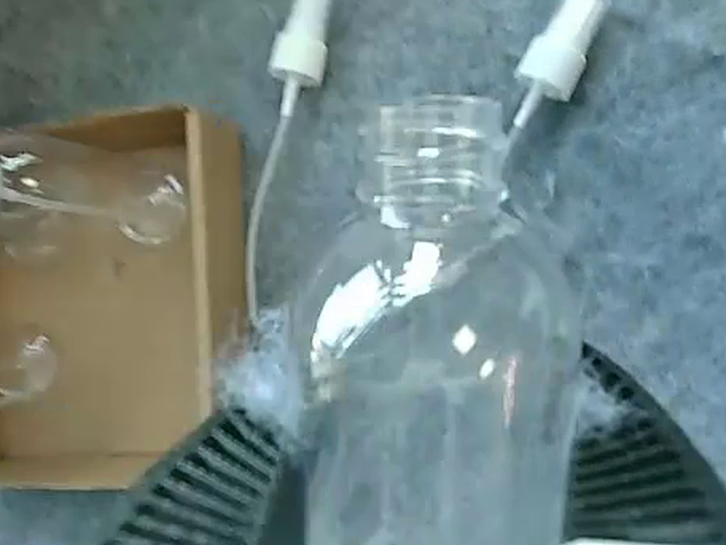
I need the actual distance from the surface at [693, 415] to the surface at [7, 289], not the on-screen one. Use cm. Roughly 32.0 cm.
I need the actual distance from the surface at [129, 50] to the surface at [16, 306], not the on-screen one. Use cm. Roughly 13.9 cm.
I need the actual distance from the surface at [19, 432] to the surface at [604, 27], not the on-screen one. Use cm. Roughly 32.7 cm.
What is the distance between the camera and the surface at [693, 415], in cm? 26.9 cm or so.
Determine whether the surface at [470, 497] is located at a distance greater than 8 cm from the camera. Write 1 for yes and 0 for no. 1
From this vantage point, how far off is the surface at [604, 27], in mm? Estimated at 282 mm.
